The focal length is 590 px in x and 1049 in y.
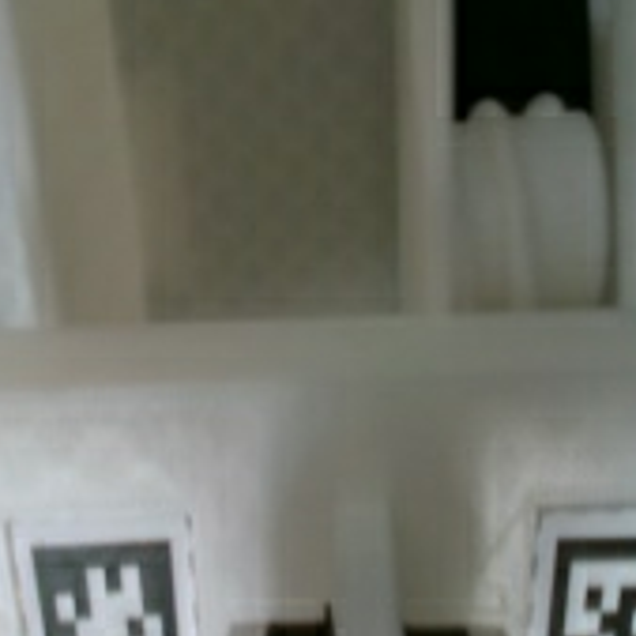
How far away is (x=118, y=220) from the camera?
0.432 ft

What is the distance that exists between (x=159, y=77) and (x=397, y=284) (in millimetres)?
58

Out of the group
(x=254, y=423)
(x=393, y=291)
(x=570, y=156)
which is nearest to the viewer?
(x=254, y=423)

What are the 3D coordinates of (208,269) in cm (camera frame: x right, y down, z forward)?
(-2.5, -0.6, 13.6)

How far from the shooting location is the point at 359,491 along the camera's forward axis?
75 millimetres

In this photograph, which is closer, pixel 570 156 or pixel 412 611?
pixel 412 611

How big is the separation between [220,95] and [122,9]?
0.022m

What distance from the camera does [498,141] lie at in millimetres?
101

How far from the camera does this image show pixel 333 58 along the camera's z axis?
126mm

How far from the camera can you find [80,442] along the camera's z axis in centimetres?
7.4

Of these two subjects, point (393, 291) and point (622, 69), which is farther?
point (393, 291)

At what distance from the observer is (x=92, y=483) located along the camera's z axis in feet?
0.245

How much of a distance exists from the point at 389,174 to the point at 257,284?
33 millimetres

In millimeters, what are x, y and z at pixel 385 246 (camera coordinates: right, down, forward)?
(15, -9, 134)

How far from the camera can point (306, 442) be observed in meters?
0.073

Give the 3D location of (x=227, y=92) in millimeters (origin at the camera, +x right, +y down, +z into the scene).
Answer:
(-19, -27, 128)

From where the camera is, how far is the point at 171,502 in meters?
0.075

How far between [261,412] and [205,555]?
0.045ft

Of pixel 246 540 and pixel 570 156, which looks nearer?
pixel 246 540

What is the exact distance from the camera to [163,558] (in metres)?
0.077

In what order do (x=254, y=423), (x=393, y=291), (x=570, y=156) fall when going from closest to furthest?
(x=254, y=423) → (x=570, y=156) → (x=393, y=291)
